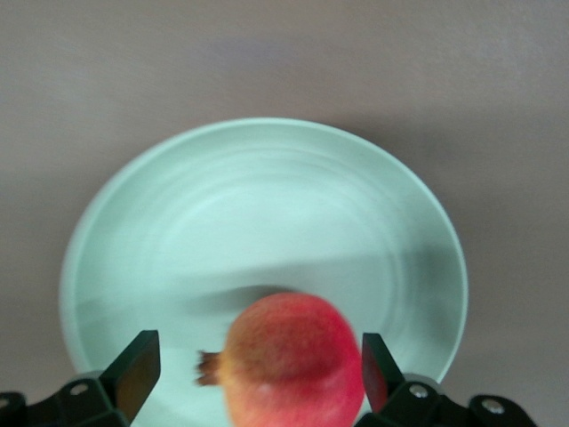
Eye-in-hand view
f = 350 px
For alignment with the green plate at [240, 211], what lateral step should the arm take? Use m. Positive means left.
0.016
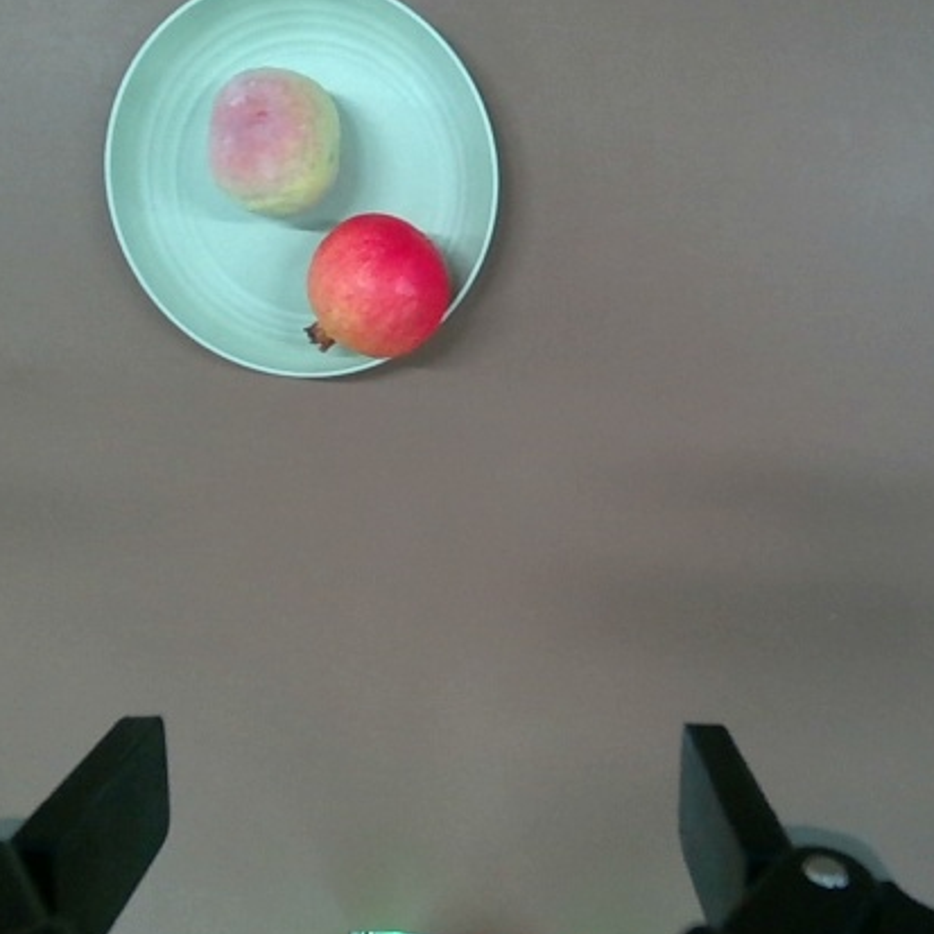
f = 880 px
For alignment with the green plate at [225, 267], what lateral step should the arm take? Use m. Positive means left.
0.146
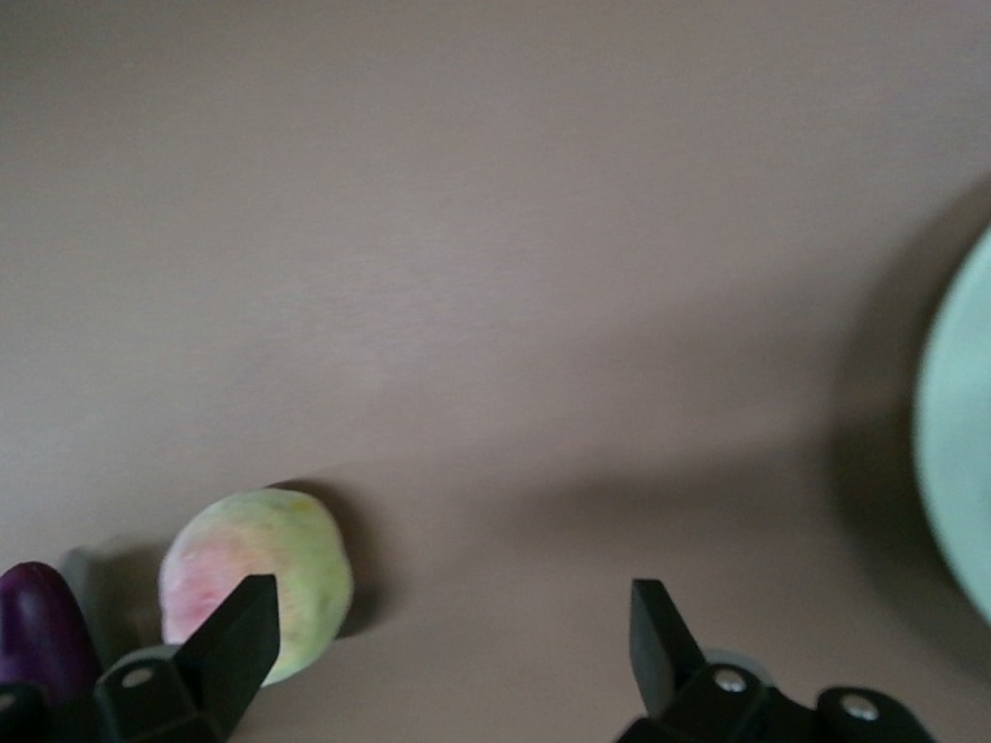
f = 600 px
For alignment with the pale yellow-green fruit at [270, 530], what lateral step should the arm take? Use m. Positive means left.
0.082
